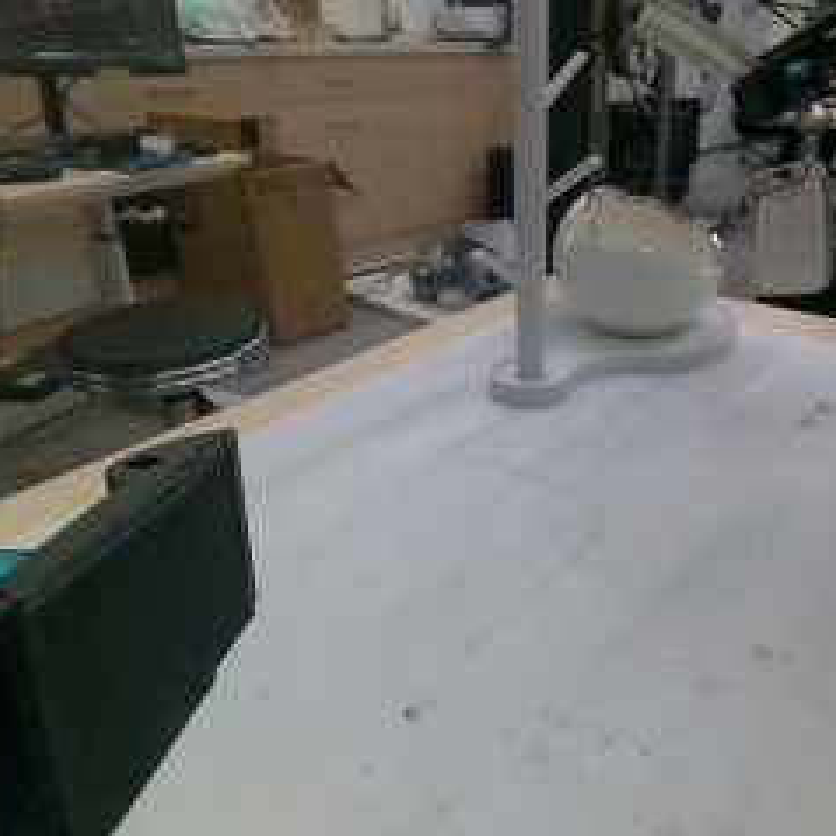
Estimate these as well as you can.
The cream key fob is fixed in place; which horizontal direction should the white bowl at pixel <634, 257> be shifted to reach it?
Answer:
right
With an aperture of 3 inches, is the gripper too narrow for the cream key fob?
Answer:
No.
